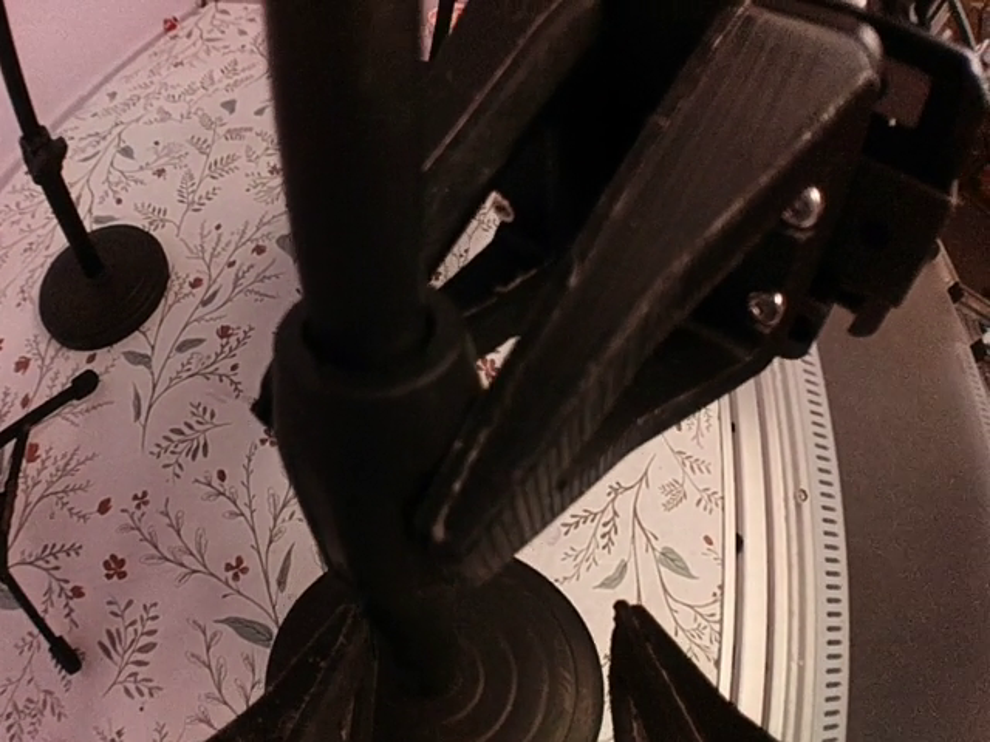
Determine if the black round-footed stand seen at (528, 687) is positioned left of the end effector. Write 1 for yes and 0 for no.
0
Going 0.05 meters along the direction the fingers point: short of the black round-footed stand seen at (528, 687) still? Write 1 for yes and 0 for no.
0
